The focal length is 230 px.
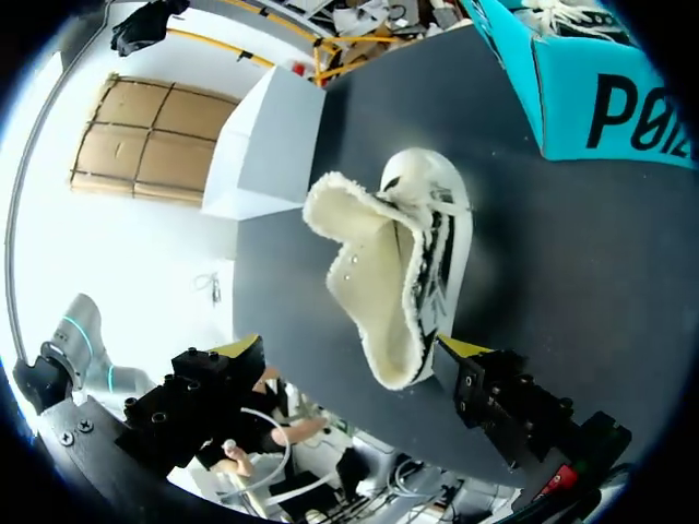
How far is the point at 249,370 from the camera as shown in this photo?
0.09m

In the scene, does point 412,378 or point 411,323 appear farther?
point 412,378

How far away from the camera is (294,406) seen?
158.2cm

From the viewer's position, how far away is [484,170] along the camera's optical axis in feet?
0.69

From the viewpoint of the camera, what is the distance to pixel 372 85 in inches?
13.22

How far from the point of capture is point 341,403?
327 millimetres

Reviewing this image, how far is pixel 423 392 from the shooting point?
0.770 feet

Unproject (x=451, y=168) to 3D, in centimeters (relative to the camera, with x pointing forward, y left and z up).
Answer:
(20.9, -10.5, 9.3)

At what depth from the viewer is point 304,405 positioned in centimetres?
152.9

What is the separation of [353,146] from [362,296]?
0.26 metres

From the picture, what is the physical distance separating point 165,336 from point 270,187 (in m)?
1.43

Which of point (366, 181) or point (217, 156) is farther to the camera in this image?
point (217, 156)

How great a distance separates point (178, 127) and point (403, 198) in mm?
1553

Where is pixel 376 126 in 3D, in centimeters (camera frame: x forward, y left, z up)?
(32.4, -4.2, 21.2)

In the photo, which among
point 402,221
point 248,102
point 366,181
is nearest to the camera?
point 402,221

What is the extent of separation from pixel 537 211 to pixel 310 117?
44.2 cm

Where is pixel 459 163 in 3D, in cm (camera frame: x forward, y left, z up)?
(23.1, -12.6, 11.1)

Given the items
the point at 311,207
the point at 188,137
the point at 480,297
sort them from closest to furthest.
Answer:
the point at 311,207
the point at 480,297
the point at 188,137

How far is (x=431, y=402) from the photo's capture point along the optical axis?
22.4cm

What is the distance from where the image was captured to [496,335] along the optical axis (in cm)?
18.8

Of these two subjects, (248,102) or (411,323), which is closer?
(411,323)

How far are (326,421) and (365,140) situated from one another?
1.50 m

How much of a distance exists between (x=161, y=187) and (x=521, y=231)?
1525 millimetres
